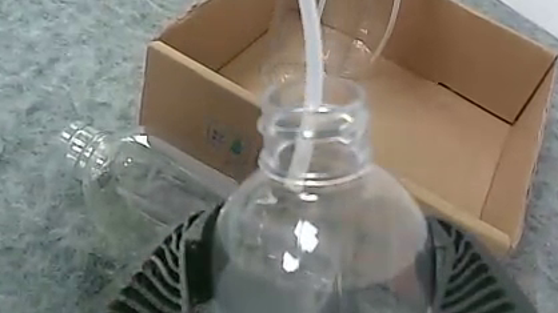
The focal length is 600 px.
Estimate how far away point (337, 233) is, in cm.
11.7
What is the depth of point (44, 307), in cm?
20.5
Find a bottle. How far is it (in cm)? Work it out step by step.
Pixel: (323, 256)
Edge pixels: (212, 251), (433, 251)
Apparent size = 433 − 212 = 221 px
True size ≈ 4.4 cm
Depth = focal length × true size / apparent size = 600 × 4.4 / 221 = 11.9 cm
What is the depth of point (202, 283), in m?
0.119
